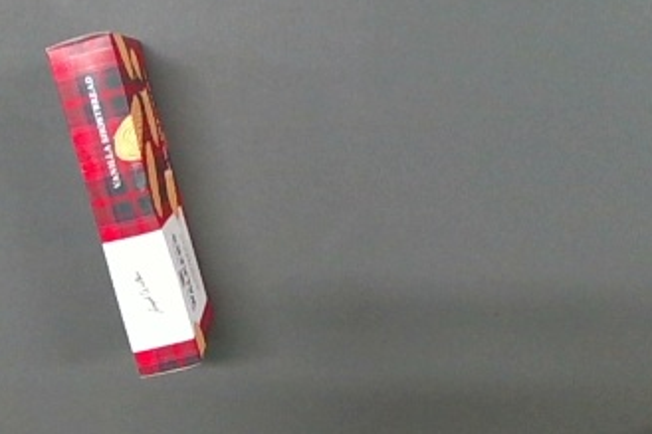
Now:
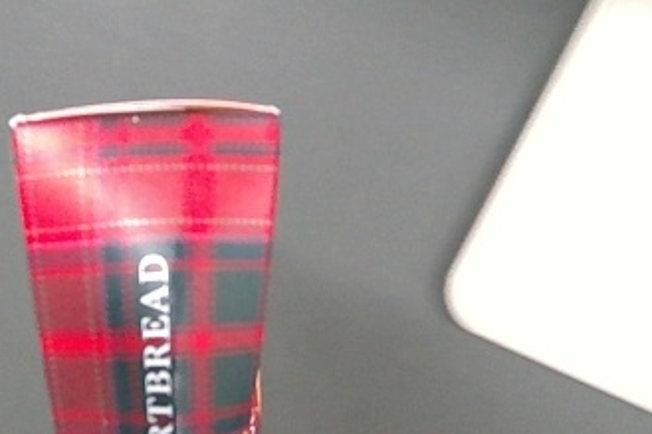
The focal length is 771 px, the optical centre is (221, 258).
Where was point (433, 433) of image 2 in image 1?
out of view
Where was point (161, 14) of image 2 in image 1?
[377, 10]
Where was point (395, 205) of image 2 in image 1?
[650, 97]
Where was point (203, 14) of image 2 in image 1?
out of view
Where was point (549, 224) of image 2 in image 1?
out of view
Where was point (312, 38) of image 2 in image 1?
out of view
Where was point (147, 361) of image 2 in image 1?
out of view
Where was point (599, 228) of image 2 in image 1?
out of view
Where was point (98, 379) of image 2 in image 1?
out of view
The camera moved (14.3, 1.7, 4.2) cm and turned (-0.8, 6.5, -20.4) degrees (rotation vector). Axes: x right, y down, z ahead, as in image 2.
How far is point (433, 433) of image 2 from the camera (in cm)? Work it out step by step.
Same point in image 1: out of view, so can't triangulate
Depth by eye ≈ 56.4 cm
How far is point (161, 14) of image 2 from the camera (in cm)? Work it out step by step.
Same point in image 1: (377, 10)
Lens distortion: small
Without the rotation = (377, 10) rotated by (0.8, -6.5, 20.4) degrees = (366, 57)
Disparity in x = 366 − 161 = 205 px
Pixels from centre = 366 − 221 = 145 px
Depth = (focal length × move right − pixels from centre × move ahead) / disparity = (771 × 14.3 − 145 × 4.2) / 205 = (11025.3 − 609) / 205 = 10416.3 / 205 = 50.8 cm
